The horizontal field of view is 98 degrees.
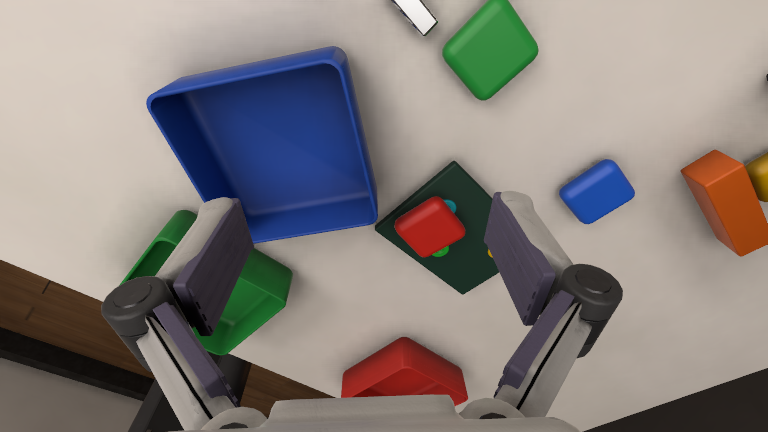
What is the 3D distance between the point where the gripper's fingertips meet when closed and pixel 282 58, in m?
0.156

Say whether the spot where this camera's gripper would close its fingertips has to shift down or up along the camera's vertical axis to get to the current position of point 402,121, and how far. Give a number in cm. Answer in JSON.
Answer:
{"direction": "up", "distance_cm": 7.8}

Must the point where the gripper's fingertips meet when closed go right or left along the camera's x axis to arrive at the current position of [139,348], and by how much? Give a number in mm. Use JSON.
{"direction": "left", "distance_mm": 56}

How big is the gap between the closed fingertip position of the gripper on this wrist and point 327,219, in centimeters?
16.1

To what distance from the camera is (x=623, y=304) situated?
0.422 metres

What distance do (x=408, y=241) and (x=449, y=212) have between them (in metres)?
0.046

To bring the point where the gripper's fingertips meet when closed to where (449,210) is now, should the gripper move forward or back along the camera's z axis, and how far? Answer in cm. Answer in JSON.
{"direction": "forward", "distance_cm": 16.1}

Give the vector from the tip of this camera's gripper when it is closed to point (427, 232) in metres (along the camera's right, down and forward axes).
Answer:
(0.045, 0.014, 0.168)

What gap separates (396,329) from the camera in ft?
1.441

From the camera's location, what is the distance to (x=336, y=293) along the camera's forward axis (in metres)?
0.394

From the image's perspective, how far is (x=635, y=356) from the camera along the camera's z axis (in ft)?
1.625

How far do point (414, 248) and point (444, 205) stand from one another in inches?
2.06

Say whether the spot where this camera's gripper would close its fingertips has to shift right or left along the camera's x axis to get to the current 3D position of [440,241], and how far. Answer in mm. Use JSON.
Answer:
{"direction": "right", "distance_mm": 58}

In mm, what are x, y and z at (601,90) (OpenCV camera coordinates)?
(169, -98, 263)

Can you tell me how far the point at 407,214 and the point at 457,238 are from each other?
0.052 m

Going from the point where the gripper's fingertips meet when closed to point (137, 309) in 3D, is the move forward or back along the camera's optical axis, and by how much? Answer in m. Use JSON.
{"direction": "back", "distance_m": 0.052}

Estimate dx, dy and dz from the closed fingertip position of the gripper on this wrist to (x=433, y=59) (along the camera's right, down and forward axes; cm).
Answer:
(4.2, -11.5, 11.0)

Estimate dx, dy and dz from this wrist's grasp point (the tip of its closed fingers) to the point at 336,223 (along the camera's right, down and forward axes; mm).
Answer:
(-34, 5, 148)

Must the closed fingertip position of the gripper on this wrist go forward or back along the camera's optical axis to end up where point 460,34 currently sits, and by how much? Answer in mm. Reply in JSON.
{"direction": "forward", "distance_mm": 88}

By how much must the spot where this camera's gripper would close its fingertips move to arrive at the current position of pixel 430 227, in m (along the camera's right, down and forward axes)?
(0.048, 0.009, 0.165)
